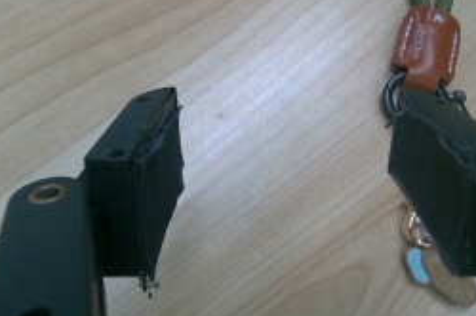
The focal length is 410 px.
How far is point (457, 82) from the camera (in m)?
0.18
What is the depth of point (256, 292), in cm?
13.6
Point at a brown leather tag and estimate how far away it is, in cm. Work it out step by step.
Pixel: (427, 44)
Opposite edges: (396, 41), (455, 56)
Apparent size = √((455 − 396)² + (56 − 41)²) = 61 px
True size ≈ 2.5 cm
Depth = focal length × true size ÷ apparent size = 410 × 2.5 ÷ 61 = 16.8 cm
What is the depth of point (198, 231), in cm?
14.0
